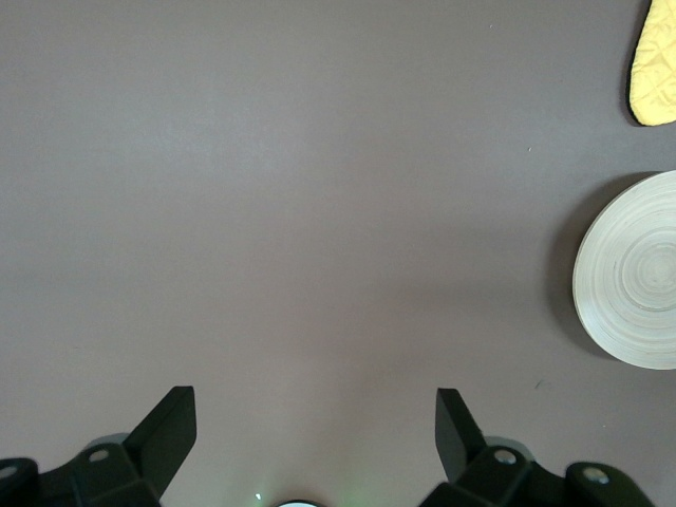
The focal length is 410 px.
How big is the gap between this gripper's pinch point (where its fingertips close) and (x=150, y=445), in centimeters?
6.6

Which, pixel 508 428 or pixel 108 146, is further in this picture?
pixel 508 428

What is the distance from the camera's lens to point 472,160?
0.605 m

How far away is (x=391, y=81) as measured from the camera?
1.924 feet

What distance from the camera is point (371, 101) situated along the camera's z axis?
59.2 cm

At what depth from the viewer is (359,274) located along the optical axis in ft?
2.101

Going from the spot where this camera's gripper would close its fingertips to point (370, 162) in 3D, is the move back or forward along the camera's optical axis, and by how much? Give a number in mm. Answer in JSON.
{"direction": "forward", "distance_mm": 443}

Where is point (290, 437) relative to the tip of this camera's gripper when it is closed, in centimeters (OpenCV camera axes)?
(-7.6, 24.6, 53.5)

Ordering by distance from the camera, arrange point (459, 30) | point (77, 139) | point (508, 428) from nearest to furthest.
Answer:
point (459, 30) < point (77, 139) < point (508, 428)

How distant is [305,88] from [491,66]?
0.268 metres

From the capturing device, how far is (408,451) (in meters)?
0.699

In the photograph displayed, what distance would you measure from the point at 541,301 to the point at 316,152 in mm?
421

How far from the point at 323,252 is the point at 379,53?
0.300 metres

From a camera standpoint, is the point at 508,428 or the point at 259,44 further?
the point at 508,428

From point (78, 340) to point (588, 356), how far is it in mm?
839

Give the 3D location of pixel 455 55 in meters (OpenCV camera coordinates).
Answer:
(0.163, -0.288, 0.578)

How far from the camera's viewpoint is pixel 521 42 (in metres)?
0.574

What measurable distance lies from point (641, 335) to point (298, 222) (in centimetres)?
55.9

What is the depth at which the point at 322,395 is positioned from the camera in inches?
26.86

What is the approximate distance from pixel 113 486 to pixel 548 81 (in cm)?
67.5

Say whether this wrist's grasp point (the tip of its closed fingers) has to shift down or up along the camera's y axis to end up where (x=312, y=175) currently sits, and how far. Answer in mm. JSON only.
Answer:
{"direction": "up", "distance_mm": 185}

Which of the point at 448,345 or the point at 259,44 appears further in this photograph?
the point at 448,345

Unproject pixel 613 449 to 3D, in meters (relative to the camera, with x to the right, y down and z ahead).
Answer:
(0.463, 0.326, 0.692)

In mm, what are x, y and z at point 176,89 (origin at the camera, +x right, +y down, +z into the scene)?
(-240, -247, 595)

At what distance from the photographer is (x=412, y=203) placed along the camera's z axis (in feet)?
2.028

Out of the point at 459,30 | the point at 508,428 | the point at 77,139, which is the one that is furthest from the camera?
the point at 508,428

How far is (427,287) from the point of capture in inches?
25.32
